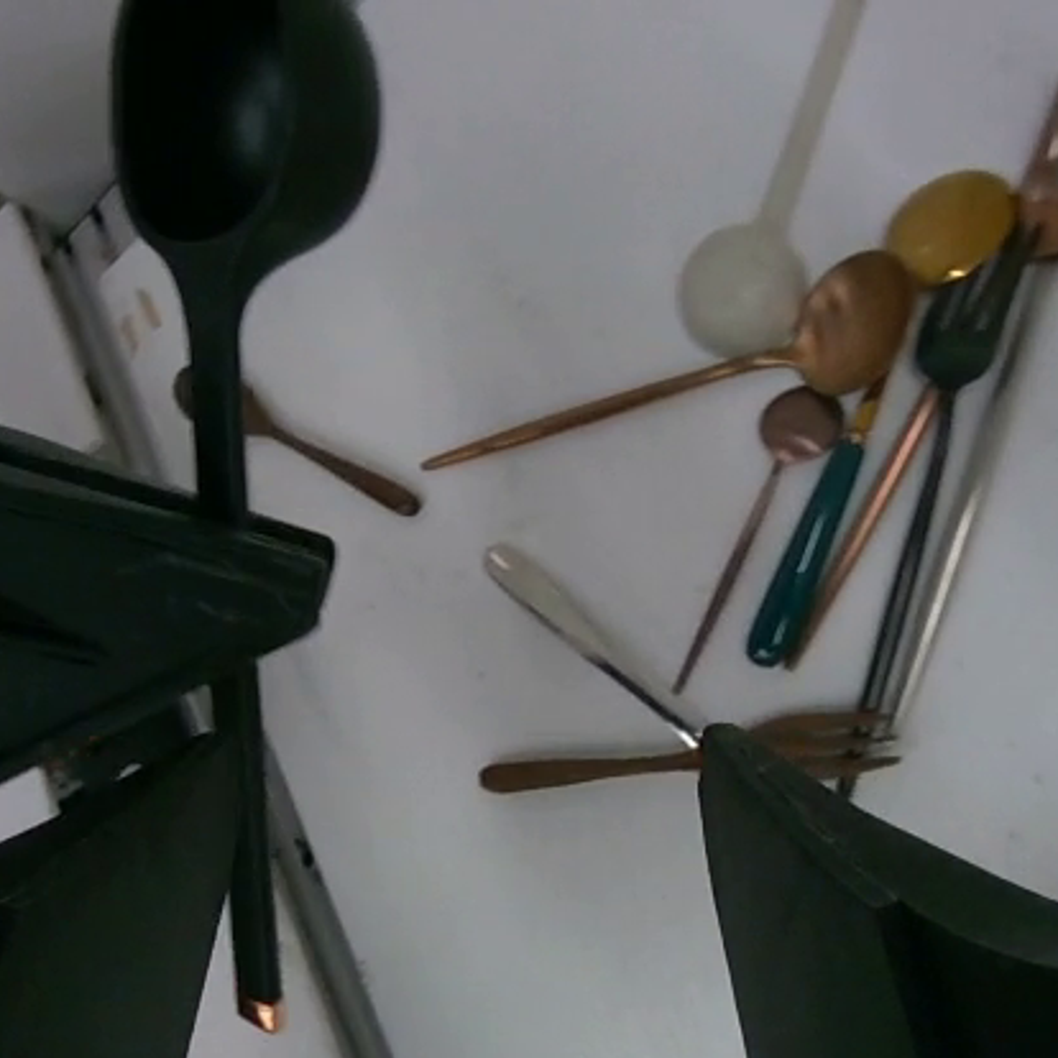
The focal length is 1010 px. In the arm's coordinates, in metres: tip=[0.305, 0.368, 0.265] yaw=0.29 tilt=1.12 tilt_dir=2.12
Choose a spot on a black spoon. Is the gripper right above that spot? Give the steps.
Black spoon: pixel (244, 116)
Spot straight below the gripper: (806, 780)
Offset right in the image ≈ -0.026 m
Offset up in the image ≈ 0.099 m
Image right, in the arm's axes = (cos(yaw), sin(yaw)) = (cos(0.29), sin(0.29)) = (0.958, 0.286)
Image up, in the arm's axes = (-sin(yaw), cos(yaw)) = (-0.286, 0.958)
Move = offset right · image right + offset up · image up = -0.026 · (0.958, 0.286) + 0.099 · (-0.286, 0.958) = (-0.053, 0.087) m
New position = tip + move = (0.305, 0.368) + (-0.053, 0.087) = (0.252, 0.455) m
Length of the move = √((-0.053)² + 0.087²) = 0.102 m
Lined up (within 0.02 m)? 0.102 ≥ 0.02, so no
